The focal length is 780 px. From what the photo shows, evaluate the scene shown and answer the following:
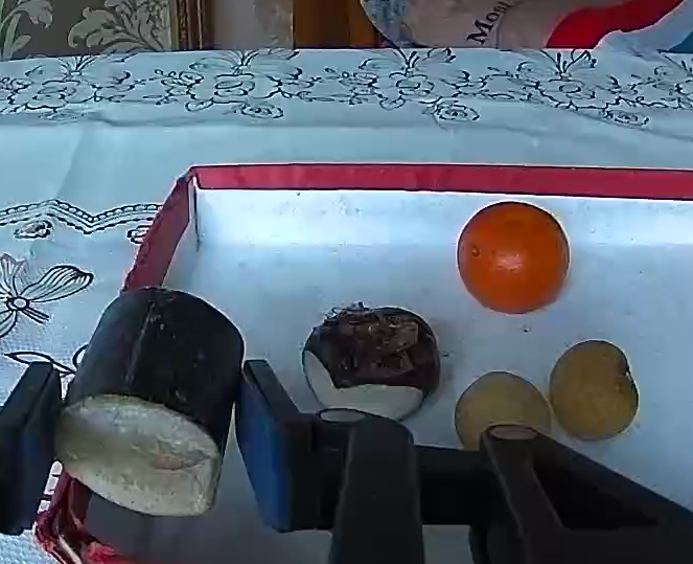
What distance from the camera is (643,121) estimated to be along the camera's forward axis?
48.5 cm

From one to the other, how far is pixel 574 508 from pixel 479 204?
0.25 metres

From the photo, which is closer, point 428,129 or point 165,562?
point 165,562

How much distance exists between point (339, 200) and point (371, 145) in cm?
11.5

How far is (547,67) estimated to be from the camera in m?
0.58

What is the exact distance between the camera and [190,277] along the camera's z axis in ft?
0.99

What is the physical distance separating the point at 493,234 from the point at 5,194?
0.24 metres

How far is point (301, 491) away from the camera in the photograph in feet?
0.35

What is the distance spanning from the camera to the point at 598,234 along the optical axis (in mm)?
340

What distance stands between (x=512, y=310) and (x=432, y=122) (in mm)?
201

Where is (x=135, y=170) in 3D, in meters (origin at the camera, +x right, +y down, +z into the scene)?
(-0.107, -0.057, 0.387)

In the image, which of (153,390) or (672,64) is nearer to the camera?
(153,390)

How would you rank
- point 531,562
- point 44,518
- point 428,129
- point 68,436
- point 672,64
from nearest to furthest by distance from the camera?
1. point 531,562
2. point 68,436
3. point 44,518
4. point 428,129
5. point 672,64

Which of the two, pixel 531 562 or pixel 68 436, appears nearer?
pixel 531 562

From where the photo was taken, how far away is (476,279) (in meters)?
0.29

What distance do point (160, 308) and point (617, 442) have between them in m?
0.16

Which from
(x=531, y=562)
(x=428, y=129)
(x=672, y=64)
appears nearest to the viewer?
(x=531, y=562)

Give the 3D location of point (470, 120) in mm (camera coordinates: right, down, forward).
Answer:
(78, -96, 471)

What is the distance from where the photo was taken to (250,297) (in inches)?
11.70

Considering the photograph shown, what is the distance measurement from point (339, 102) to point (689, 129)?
0.784 feet

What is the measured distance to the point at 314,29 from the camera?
3.986ft

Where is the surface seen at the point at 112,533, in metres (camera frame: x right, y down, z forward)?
(-0.054, 0.063, 0.180)

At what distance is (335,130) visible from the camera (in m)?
0.45
